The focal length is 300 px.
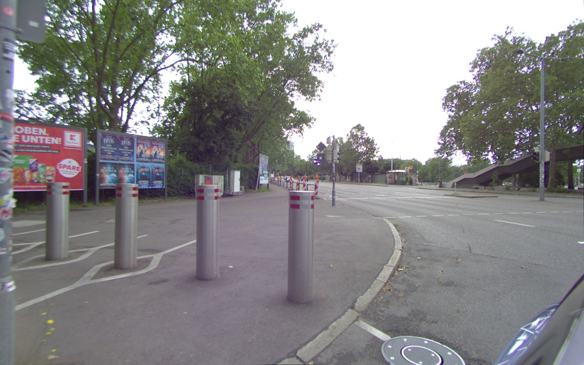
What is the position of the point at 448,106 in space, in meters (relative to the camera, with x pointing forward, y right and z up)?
(46.96, 24.92, 10.79)

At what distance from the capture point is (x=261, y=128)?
26.3m

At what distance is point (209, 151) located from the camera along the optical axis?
74.9 ft

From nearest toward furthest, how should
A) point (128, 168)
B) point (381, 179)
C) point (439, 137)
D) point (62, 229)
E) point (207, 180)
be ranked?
point (62, 229), point (128, 168), point (207, 180), point (439, 137), point (381, 179)

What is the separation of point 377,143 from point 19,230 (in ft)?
244

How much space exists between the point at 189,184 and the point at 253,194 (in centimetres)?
480

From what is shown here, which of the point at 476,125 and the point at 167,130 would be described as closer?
the point at 476,125

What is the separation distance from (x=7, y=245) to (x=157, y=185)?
11275 millimetres

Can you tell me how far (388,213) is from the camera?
40.9ft

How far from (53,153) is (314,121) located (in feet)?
99.1

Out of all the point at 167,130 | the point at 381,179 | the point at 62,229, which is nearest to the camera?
the point at 62,229

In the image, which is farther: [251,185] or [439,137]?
[439,137]

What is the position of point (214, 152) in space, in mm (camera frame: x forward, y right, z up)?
(23926, -5800, 2024)

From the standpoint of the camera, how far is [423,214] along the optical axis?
38.7 feet

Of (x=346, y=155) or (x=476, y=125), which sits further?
(x=346, y=155)

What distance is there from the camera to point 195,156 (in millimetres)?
22840

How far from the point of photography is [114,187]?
584 inches

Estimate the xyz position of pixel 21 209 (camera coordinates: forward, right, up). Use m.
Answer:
(2.09, -1.85, -0.20)

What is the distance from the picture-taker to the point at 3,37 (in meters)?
2.02

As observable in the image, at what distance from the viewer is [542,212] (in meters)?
12.2

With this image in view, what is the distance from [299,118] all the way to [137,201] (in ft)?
90.5

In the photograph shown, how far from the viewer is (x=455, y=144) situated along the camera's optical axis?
47407mm

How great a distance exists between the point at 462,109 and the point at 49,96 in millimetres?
56942
